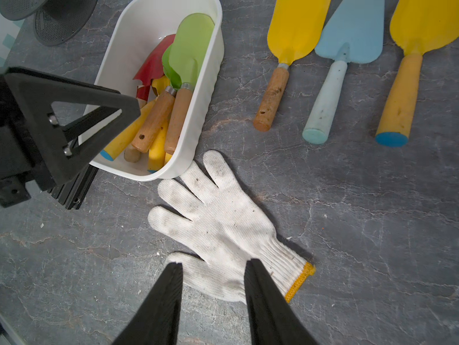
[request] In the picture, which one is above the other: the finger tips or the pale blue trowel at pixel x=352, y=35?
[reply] the pale blue trowel at pixel x=352, y=35
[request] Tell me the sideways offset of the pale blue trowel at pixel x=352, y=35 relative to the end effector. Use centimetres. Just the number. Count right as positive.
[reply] +17.3
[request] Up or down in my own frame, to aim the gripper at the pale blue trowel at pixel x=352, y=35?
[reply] up
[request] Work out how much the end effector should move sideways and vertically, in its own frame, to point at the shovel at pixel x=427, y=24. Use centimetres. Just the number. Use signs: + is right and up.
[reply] [+24.2, +12.5]
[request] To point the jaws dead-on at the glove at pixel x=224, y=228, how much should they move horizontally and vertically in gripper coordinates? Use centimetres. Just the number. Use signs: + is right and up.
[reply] [+1.2, -8.6]
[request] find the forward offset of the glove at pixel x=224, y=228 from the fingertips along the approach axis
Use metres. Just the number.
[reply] 0.125
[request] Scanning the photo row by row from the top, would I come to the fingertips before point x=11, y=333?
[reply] yes
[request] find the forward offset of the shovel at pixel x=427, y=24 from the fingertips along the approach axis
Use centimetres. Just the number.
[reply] 20.3
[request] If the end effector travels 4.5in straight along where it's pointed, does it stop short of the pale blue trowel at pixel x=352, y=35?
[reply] yes
